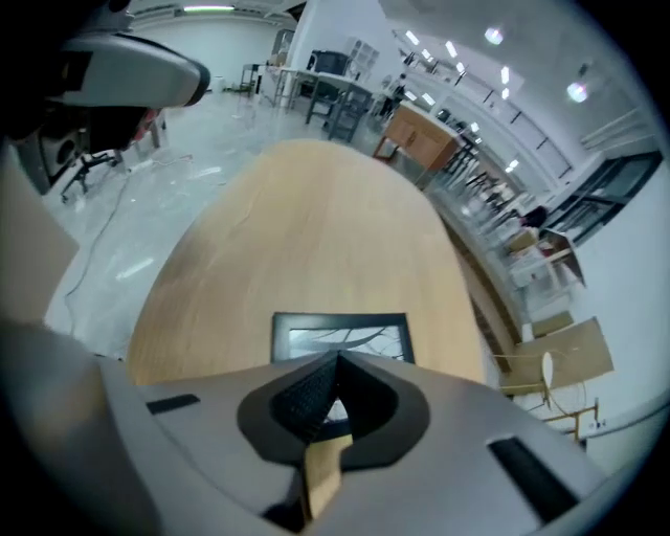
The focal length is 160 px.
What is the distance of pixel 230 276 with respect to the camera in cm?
15.0

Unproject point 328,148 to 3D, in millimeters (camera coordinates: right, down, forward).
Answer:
(-24, -367, 403)

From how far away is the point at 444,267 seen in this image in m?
0.31

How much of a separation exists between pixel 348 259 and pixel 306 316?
0.10m

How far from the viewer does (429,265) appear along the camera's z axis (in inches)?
11.40

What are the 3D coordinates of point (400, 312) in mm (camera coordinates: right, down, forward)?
(89, 58, 208)

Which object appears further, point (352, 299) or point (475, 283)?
point (475, 283)

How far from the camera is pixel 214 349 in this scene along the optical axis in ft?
0.37

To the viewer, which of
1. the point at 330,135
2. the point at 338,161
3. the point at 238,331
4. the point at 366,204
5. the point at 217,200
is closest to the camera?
the point at 238,331

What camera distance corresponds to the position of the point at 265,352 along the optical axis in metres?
0.13

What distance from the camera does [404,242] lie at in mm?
292

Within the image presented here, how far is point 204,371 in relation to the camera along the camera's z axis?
0.10m

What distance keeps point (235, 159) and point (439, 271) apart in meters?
1.48

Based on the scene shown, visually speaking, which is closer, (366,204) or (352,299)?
(352,299)

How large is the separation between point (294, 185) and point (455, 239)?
1.49m

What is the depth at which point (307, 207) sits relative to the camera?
0.24m

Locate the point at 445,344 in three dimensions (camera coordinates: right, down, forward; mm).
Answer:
(175, 119, 212)

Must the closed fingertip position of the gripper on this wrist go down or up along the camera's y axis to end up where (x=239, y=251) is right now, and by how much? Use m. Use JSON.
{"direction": "up", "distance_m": 0.076}

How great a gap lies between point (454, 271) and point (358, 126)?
2449 mm

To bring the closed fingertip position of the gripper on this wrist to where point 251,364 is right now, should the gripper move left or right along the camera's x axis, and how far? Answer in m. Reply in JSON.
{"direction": "left", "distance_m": 0.069}

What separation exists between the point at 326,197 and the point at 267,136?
1.79 meters

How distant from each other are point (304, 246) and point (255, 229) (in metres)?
0.07

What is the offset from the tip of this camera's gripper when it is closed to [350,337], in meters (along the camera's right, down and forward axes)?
(0.022, 0.018, 0.055)

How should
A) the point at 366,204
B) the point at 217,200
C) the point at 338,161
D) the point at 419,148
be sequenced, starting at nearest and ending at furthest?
the point at 217,200 < the point at 366,204 < the point at 338,161 < the point at 419,148

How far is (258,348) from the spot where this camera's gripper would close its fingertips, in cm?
7.2

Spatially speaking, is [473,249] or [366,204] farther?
[473,249]

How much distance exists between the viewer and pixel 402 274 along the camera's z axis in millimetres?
245
